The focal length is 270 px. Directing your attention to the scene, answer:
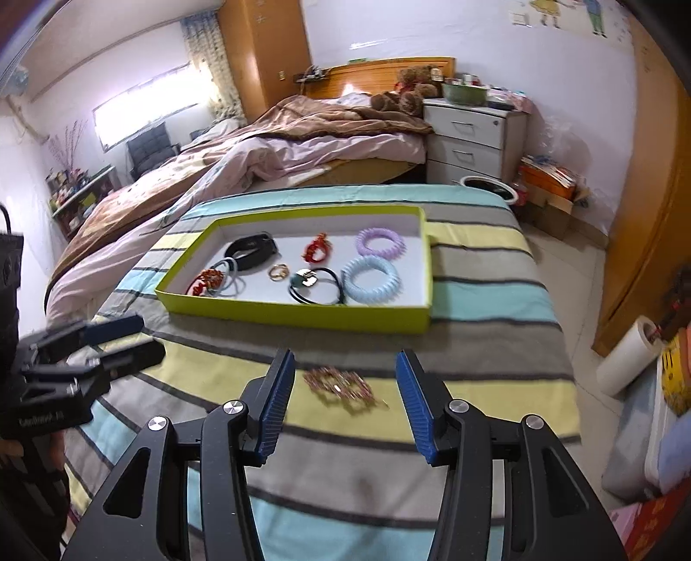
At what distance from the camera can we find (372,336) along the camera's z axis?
8.08 inches

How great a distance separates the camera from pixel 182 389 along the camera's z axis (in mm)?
190

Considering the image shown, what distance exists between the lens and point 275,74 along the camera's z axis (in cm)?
171.0

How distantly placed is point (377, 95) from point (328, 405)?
1.441m

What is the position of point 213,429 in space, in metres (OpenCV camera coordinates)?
(-0.039, 0.041, 0.064)

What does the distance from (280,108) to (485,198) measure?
6.895 feet

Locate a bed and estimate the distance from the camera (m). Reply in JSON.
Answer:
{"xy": [281, 159], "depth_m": 0.828}

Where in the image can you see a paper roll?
(630, 358)

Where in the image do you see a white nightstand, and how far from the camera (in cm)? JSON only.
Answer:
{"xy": [470, 138], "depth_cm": 90.1}

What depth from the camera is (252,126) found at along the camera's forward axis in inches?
70.30

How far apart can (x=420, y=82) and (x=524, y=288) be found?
4.529ft

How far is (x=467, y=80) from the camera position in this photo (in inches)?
40.00

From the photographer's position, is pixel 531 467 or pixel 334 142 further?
pixel 334 142

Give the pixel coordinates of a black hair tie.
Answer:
(317, 284)

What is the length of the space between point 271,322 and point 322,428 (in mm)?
104

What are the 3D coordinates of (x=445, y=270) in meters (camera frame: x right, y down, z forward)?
(0.099, -0.018, 0.246)

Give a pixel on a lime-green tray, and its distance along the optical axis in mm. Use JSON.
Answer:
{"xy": [293, 312], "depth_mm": 205}

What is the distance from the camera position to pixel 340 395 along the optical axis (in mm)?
176

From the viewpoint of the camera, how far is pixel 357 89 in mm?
1597

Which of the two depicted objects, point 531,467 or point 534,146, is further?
point 534,146

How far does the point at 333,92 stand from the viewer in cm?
177.0

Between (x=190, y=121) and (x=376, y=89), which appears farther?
(x=190, y=121)

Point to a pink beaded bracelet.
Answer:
(337, 386)
